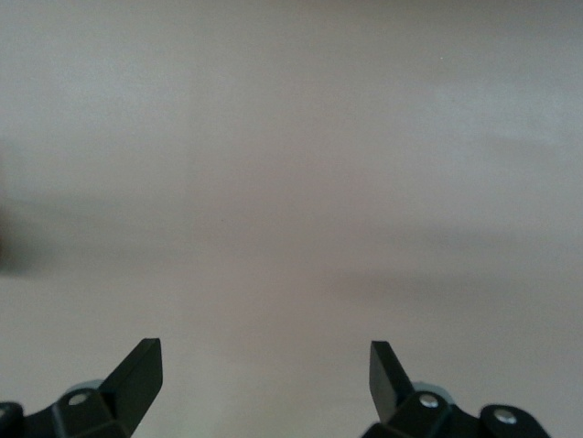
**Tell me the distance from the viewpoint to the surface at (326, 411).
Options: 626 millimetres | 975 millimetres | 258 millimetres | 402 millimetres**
626 millimetres

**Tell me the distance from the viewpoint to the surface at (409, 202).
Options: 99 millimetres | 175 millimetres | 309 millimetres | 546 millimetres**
546 millimetres

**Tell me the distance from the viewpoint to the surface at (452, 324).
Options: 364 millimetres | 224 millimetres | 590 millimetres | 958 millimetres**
590 millimetres

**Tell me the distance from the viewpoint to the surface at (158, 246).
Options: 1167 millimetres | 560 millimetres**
560 millimetres

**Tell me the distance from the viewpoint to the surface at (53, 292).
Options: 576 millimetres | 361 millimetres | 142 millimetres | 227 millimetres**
576 millimetres

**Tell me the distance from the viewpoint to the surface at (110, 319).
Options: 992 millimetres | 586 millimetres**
586 millimetres

